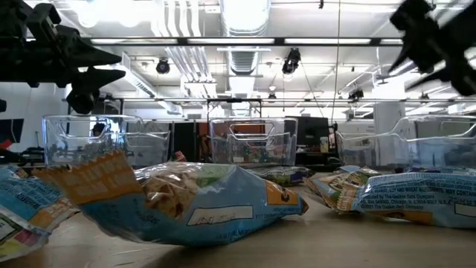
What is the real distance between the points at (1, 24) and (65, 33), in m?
0.080
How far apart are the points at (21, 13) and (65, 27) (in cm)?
5.9
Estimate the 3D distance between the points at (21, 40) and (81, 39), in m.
0.088
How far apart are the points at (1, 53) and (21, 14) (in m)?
0.077
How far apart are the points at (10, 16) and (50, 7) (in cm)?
10.7
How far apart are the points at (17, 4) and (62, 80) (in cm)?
13.5
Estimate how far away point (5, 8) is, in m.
0.378
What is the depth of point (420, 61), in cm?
45.0
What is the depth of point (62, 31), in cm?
41.6
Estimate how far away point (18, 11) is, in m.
0.390
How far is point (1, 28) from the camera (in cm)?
37.3
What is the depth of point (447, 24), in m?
0.362
